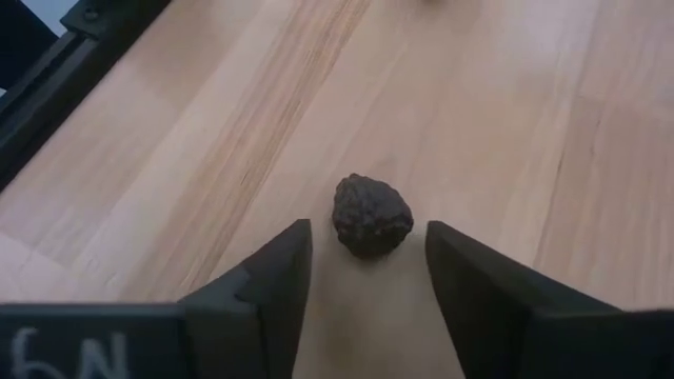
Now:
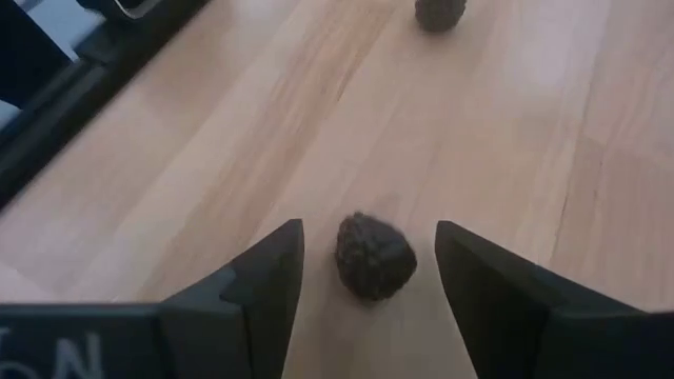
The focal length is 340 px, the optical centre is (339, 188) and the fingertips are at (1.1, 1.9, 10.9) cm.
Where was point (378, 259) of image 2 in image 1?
[374, 217]
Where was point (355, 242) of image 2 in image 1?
[352, 203]
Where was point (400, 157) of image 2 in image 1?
[396, 121]
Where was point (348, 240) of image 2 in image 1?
[344, 201]
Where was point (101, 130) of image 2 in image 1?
[95, 104]
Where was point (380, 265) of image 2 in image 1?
[376, 223]
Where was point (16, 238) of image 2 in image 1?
[17, 213]
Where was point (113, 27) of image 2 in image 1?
out of view
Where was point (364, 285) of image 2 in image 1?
[362, 242]
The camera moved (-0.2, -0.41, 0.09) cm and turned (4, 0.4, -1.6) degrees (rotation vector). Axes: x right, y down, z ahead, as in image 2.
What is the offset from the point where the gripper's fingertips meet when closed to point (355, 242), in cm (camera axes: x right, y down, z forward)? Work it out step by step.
Same point in image 1: (352, 203)
Lens distortion: small
Without the rotation = (352, 203) rotated by (-4, -0.4, 1.6) degrees = (349, 227)
Disparity in y = 227 - 242 = -15 px
Pixels from centre = 227 - 188 = 39 px
Depth = (focal length * move down - pixels from centre * move ahead) / disparity = (340 * (-0.41) - 39 * 0.09) / (-15) = (-139.4 - 3.51) / (-15) = -142.91 / (-15) = 9.5 cm
Right of the camera = (x - centre x) * depth / focal length = (355 - 339) * 9.5 / 340 = 0.4 cm
Down from the camera = (y - centre y) * depth / focal length = (242 - 188) * 9.5 / 340 = 1.5 cm
From the fingertips = (right, down, depth) - fingertips = (0.4, 1.5, 9.5) - (1.1, 1.9, 10.9) = (-0.7, -0.4, -1.4) cm
Between the fingers? yes
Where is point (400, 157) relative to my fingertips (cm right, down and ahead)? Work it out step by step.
Same point in image 1: (396, 121)
Lens distortion: small
Without the rotation = (396, 121) rotated by (-4, -0.4, 1.6) degrees = (394, 147)
Disparity in y = 147 - 157 = -10 px
Pixels from centre = 147 - 188 = -41 px
Depth = (focal length * move down - pixels from centre * move ahead) / disparity = (340 * (-0.41) - (-41) * 0.09) / (-10) = (-139.4 - (-3.69)) / (-10) = -135.71 / (-10) = 13.6 cm
Right of the camera = (x - centre x) * depth / focal length = (400 - 339) * 13.6 / 340 = 2.4 cm
Down from the camera = (y - centre y) * depth / focal length = (157 - 188) * 13.6 / 340 = -1.2 cm
From the fingertips = (right, down, depth) - fingertips = (2.4, -1.2, 13.6) - (1.1, 1.9, 10.9) = (1.3, -3.1, 2.7) cm
Between the fingers? no
